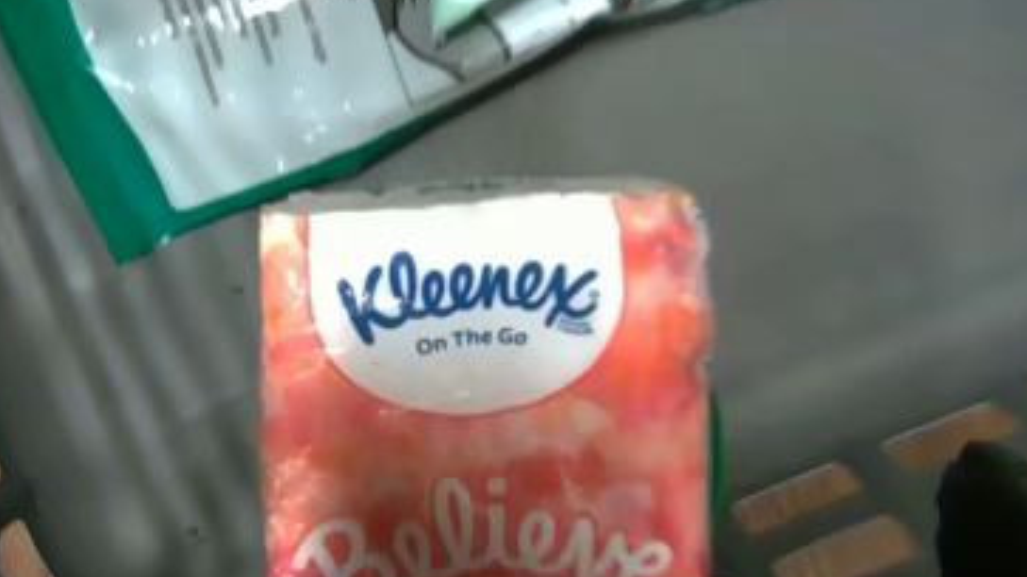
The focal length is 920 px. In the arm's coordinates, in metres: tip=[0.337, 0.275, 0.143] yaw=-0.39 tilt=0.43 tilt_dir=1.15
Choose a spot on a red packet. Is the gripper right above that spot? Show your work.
Red packet: at (485, 315)
Where the gripper would land: (463, 465)
Offset right in the image ≈ 0.003 m
Offset up in the image ≈ 0.017 m
Image right, in the arm's axes = (cos(yaw), sin(yaw)) = (cos(-0.39), sin(-0.39)) = (0.925, -0.380)
Image up, in the arm's axes = (-sin(yaw), cos(yaw)) = (0.380, 0.925)
Move = offset right × image right + offset up × image up = 0.003 × (0.925, -0.380) + 0.017 × (0.380, 0.925) = (0.009, 0.015) m
Goal = tip + move = (0.337, 0.275) + (0.009, 0.015) = (0.346, 0.290) m
Distance to move = √(0.009² + 0.015²) = 0.017 m
Lined up (within 0.02 m)? 0.017 < 0.02, so yes
